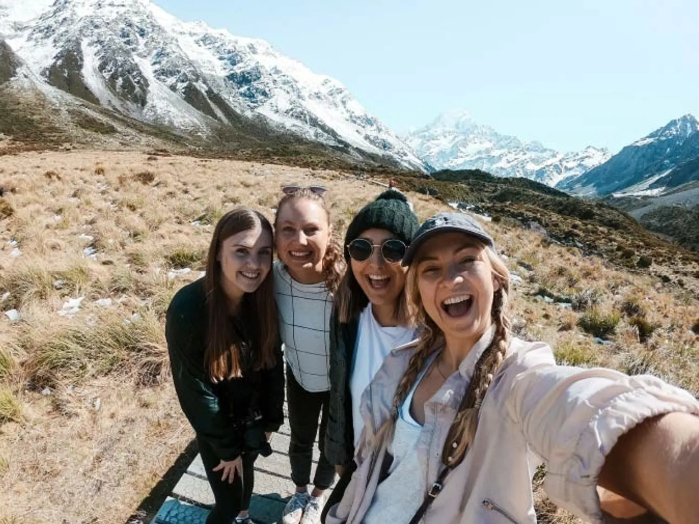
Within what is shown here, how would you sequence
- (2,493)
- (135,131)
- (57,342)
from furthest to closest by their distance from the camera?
(135,131), (57,342), (2,493)

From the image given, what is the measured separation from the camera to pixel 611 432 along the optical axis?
917mm

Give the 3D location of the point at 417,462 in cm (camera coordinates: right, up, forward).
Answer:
(24, -71, 155)

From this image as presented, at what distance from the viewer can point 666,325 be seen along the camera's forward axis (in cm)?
818

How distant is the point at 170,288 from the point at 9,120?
8547 centimetres

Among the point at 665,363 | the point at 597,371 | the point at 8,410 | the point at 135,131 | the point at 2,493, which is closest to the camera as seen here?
the point at 597,371

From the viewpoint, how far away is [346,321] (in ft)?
7.60

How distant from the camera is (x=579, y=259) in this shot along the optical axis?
14.3m

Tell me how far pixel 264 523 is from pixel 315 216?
2.22 metres

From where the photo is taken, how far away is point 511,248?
12914 mm

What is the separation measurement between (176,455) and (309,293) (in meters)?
2.26

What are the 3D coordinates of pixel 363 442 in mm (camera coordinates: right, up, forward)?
(58, -743, 1806)

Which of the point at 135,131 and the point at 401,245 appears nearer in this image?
the point at 401,245

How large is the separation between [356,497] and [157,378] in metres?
3.62

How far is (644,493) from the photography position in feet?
2.96

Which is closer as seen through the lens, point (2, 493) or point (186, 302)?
point (186, 302)

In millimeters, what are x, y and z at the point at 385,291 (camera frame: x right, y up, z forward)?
(185, -152, 2244)

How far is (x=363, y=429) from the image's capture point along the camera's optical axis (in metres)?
1.99

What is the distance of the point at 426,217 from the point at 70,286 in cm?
1173

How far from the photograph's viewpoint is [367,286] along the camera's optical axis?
2.26m

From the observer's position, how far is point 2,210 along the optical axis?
10471 millimetres

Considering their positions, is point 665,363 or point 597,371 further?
point 665,363

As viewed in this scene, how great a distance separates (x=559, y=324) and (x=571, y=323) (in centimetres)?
21
